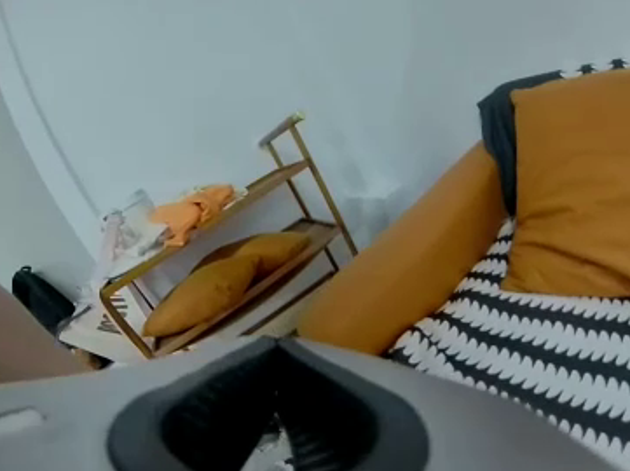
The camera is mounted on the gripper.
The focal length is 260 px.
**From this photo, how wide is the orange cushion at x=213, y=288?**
About 12.7 cm.

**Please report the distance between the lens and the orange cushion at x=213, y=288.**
I'd estimate 62.4 cm.

